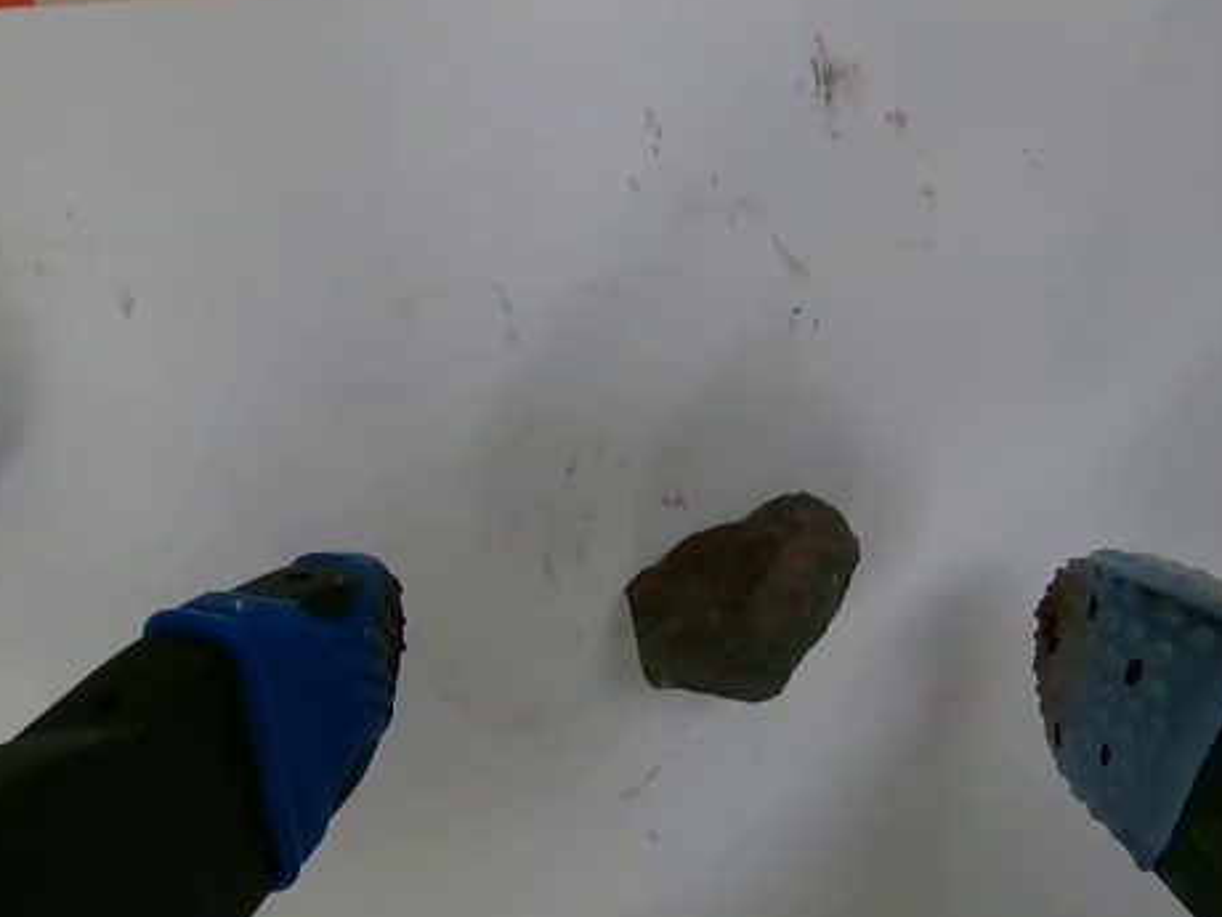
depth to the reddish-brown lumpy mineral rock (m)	0.117
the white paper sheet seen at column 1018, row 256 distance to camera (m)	0.120
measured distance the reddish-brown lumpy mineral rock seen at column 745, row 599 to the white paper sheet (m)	0.051
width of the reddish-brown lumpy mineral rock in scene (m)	0.029
